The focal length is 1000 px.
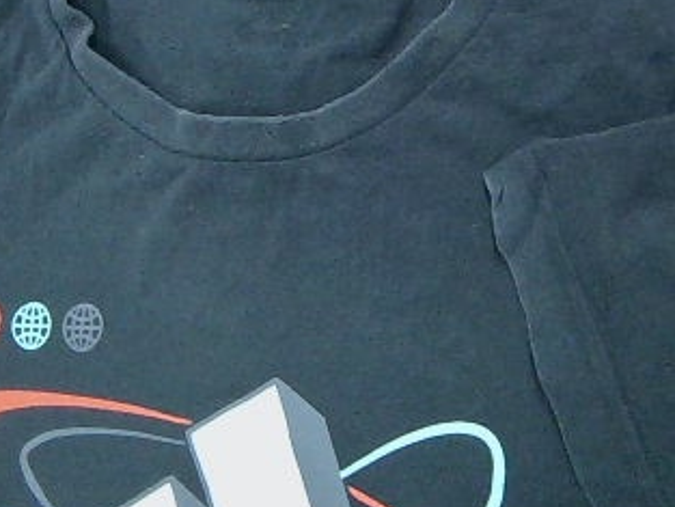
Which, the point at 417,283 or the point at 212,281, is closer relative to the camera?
the point at 417,283

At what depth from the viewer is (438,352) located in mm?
323

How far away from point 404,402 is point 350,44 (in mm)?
126

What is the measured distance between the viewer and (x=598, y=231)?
29.2cm

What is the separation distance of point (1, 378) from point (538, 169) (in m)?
0.22

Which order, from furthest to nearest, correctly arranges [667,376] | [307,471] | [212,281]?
[212,281], [307,471], [667,376]

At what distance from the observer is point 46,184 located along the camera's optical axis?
1.280 feet

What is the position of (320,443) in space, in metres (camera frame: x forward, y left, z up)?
(0.334, 0.005, -0.061)

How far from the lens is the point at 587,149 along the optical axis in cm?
29.5

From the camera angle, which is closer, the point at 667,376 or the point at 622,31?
the point at 667,376

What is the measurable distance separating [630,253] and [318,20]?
14.4cm

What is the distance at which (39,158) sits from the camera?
39.3 centimetres

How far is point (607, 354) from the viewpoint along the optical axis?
292 mm

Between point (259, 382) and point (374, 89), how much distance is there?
4.23 inches

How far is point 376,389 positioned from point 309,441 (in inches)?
1.12

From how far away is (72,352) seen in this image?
0.38 meters

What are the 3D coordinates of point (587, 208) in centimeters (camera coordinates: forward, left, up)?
(29.4, -7.4, 1.3)

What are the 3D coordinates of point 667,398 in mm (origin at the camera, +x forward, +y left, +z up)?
(282, -92, -40)

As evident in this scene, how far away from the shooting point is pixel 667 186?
28.9 centimetres

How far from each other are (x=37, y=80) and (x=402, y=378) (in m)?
0.19

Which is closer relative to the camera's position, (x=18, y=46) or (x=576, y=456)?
(x=576, y=456)

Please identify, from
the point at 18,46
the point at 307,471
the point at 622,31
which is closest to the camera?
the point at 622,31

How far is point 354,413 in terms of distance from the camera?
331mm
